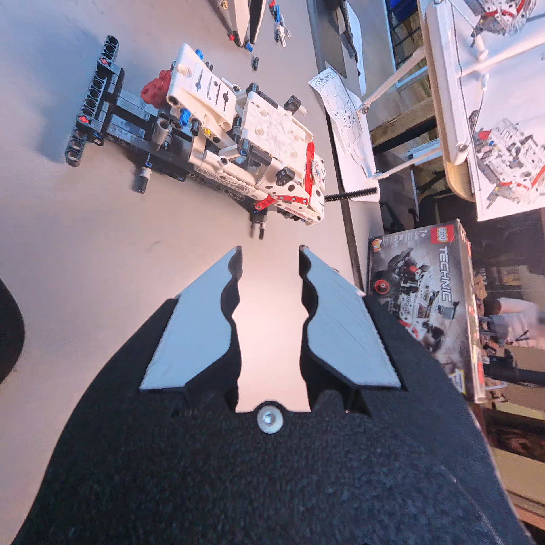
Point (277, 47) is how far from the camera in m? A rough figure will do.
0.32

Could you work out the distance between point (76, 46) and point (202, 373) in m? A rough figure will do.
0.24

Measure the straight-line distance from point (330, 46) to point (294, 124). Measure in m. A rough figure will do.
0.41

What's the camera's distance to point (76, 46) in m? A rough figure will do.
0.16

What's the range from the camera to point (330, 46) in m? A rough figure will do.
0.43

